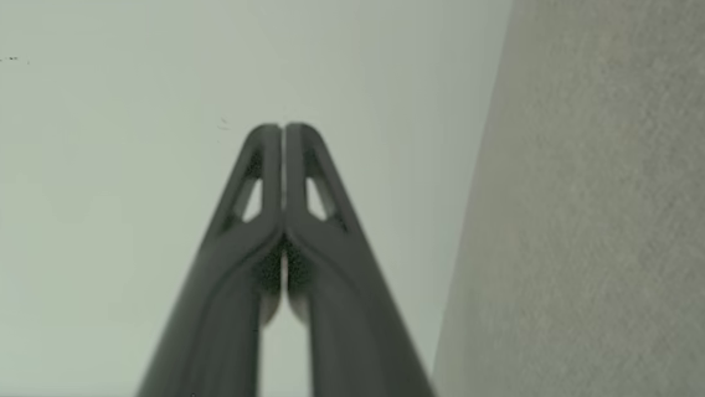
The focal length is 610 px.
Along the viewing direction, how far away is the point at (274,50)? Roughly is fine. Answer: 601 mm
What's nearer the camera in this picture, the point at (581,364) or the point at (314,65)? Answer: the point at (581,364)
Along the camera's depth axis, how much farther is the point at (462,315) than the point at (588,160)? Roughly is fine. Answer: 218 mm
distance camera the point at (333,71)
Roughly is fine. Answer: 624 mm
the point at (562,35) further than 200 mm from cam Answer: yes
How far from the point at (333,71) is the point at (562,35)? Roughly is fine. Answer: 350 mm
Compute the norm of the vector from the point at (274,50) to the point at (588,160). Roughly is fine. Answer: 393 mm
